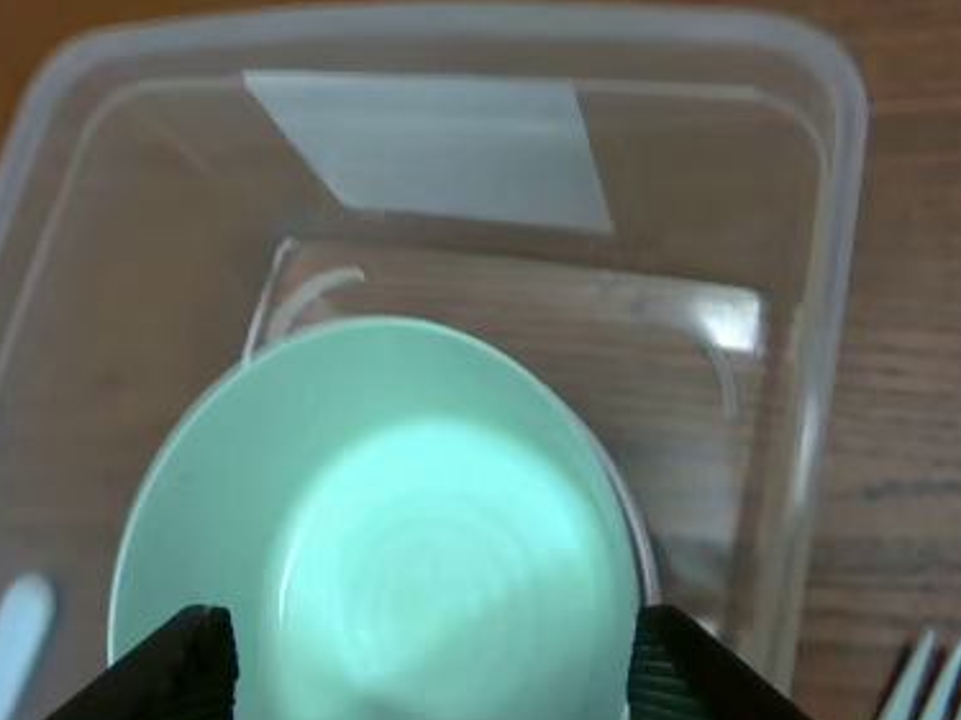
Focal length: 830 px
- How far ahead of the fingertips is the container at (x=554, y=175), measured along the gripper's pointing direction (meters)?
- About 0.125 meters.
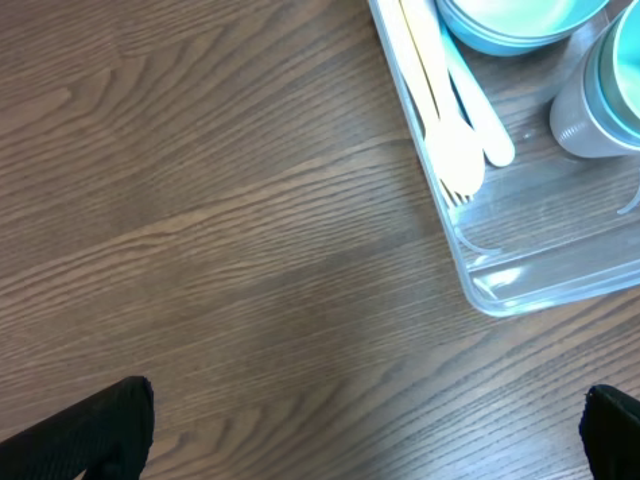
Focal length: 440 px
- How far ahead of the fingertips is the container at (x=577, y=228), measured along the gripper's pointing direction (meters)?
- About 0.225 meters.
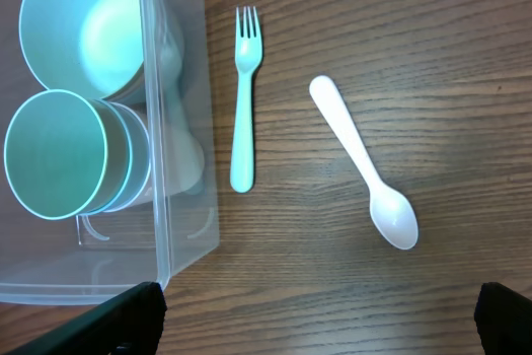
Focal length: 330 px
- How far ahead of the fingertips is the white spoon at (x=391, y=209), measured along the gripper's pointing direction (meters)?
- About 0.161 meters.
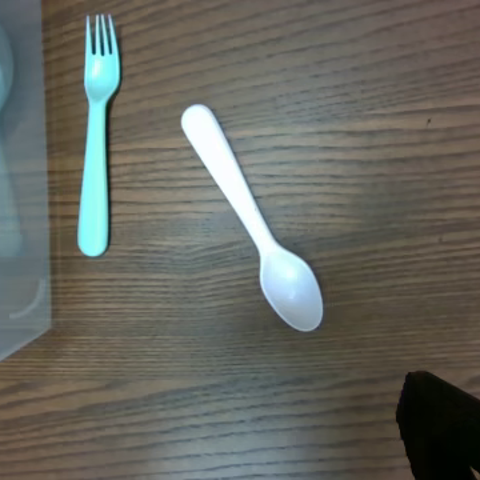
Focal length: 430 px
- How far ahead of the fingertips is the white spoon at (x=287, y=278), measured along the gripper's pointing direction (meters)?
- About 0.162 meters.
